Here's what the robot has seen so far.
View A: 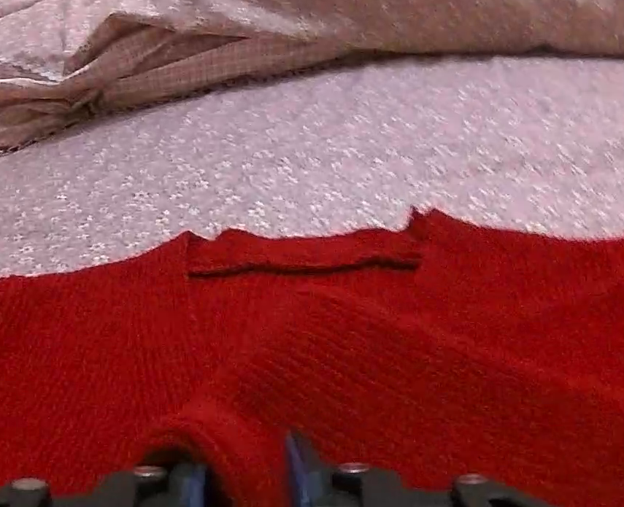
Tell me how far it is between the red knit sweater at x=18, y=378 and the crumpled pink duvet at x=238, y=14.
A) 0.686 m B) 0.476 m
B
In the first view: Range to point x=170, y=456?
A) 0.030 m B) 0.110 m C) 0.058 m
B
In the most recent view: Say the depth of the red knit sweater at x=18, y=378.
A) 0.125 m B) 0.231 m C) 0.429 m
B
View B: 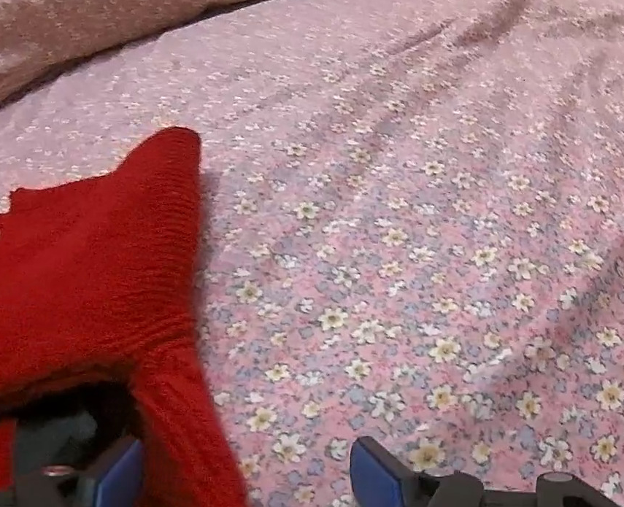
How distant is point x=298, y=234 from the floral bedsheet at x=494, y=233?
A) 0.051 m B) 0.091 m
B
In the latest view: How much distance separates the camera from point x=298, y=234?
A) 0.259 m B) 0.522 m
A
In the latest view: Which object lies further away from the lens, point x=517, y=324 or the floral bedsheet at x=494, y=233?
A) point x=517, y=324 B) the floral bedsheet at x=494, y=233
B
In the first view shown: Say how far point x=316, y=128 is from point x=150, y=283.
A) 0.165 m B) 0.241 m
B
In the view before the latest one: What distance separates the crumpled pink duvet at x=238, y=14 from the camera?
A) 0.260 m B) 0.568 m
B
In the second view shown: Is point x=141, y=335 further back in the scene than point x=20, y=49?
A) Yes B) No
B
